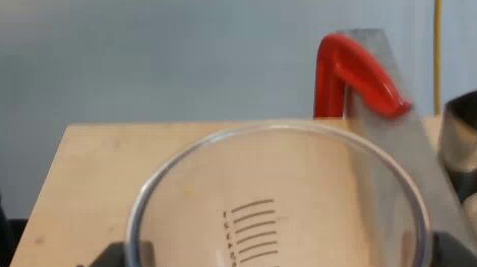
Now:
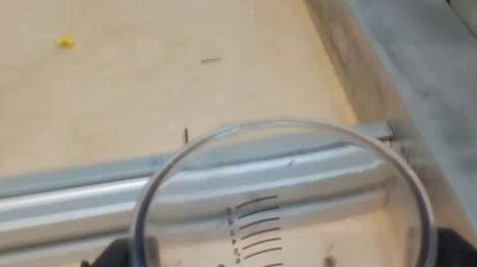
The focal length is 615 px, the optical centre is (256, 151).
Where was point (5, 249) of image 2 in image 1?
out of view
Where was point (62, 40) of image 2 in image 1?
hidden
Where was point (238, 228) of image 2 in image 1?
moved
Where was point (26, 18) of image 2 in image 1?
[152, 166]
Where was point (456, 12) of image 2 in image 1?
[466, 216]
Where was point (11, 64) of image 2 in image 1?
hidden
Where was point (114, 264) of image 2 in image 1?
on the gripper
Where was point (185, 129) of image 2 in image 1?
out of view
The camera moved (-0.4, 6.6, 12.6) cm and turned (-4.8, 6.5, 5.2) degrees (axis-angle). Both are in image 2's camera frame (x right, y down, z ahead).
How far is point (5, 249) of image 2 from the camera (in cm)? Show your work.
Same point in image 1: out of view, so can't triangulate
Depth by eye ≈ 24.9 cm
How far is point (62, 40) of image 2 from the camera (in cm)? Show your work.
Same point in image 1: hidden, so can't triangulate
Depth by eye ≈ 38.6 cm
